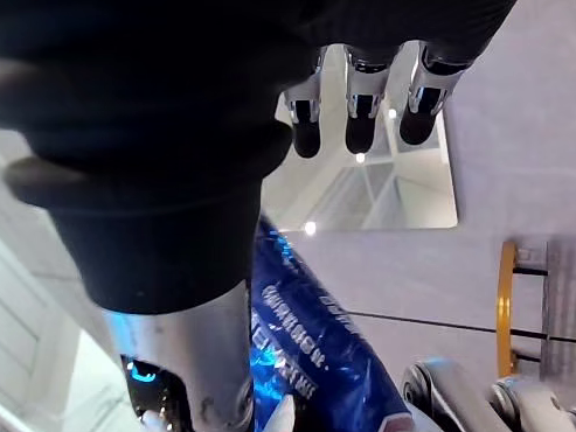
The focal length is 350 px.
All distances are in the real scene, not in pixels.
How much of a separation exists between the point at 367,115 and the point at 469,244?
37.0 centimetres

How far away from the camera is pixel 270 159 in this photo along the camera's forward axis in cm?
6.5

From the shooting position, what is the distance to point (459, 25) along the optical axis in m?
0.082

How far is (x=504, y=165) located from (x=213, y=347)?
0.424 metres

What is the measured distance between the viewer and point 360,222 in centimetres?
53.2

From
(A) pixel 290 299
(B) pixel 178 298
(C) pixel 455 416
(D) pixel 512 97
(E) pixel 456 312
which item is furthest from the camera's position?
(E) pixel 456 312

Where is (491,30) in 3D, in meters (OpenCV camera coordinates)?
(0.052, -0.048, 0.088)

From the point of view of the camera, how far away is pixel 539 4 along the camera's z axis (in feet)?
1.001

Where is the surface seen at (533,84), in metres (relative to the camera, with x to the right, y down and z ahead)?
(0.245, -0.132, 0.339)

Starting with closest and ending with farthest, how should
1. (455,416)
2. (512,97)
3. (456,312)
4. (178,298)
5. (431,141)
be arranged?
1. (178,298)
2. (455,416)
3. (512,97)
4. (431,141)
5. (456,312)

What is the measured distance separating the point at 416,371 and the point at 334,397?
3.6 centimetres

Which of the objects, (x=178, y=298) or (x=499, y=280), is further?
(x=499, y=280)

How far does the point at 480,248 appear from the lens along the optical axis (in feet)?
1.506

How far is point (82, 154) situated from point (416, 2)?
0.068 m

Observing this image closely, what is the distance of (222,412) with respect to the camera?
0.076 meters

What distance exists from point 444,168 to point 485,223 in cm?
9.1

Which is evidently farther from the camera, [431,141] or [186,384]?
[431,141]

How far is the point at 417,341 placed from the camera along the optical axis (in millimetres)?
617

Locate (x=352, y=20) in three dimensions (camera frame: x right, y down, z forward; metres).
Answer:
(0.013, -0.040, 0.071)

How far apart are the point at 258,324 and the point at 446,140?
0.367m

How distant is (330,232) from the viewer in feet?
1.889

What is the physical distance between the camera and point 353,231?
1.802ft

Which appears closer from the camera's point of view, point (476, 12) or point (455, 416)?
point (476, 12)
